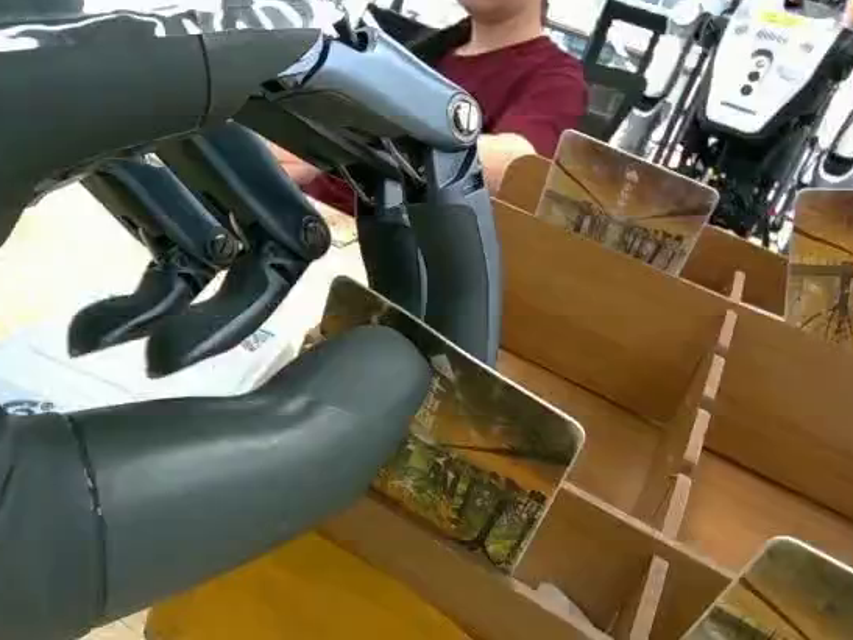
(1) So how far away from us is the card at pixel (615, 199) in this picture? (Unit: inches) No need to be exact. Leave out the unit.
Solution: 9
(2) what length is the card at pixel (615, 199)
(Unit: inches) No need to be exact. Leave out the unit.
Solution: 2
